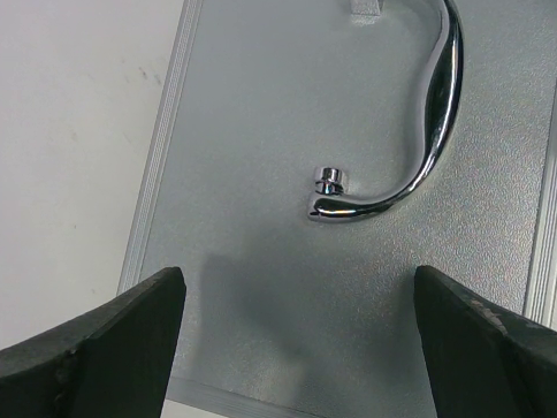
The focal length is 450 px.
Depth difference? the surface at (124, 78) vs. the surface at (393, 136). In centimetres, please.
23.2 cm.
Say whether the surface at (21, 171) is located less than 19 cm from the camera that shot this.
No.
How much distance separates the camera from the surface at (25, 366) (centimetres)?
7.3 cm.
